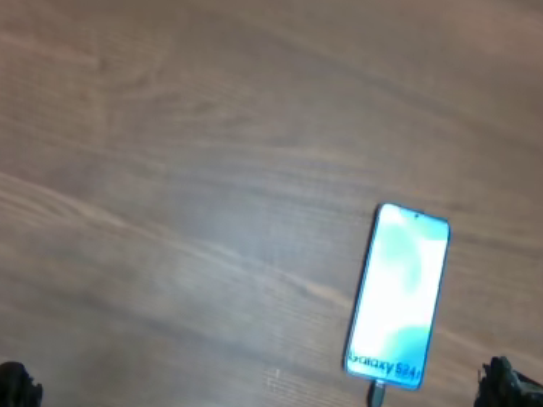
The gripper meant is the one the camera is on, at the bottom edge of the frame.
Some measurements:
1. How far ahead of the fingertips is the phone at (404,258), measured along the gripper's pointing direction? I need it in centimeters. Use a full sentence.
Ignoring sideways offset, the phone at (404,258) is ahead of the fingertips along the tool axis by 30.5 centimeters.
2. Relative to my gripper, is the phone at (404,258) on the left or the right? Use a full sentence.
To line up with the phone at (404,258), the gripper must shift right.
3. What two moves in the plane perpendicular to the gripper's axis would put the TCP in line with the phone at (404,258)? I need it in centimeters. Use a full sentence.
Aligning the claw with the phone at (404,258) in the gripper's frame takes 13.0 centimeters to the right and 14.7 centimeters down.
